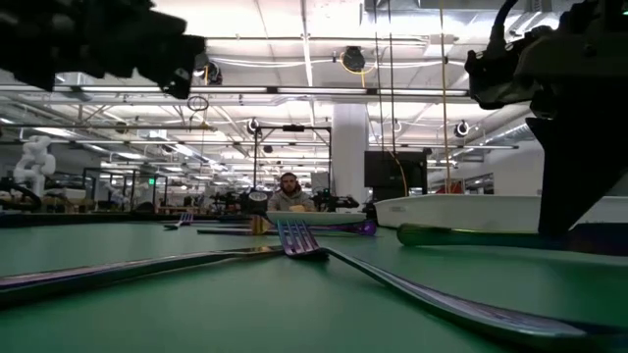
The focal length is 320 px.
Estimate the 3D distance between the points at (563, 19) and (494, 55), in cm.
4.7
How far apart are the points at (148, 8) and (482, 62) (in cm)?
34.5
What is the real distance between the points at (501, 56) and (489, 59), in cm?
0.8
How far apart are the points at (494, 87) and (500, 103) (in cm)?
3.5
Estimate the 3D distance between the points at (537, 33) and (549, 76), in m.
0.02
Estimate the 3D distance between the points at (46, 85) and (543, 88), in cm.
48.4
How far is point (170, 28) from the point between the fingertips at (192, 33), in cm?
2.0
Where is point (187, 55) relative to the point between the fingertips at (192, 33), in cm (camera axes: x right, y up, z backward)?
-1.2, -1.2, -2.0
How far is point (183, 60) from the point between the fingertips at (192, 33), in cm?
3.4
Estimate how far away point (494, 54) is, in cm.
21.5
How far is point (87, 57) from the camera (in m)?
0.29
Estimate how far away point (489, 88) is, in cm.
23.4
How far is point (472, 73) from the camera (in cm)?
23.8
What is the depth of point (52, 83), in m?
0.36
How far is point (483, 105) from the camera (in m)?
0.27
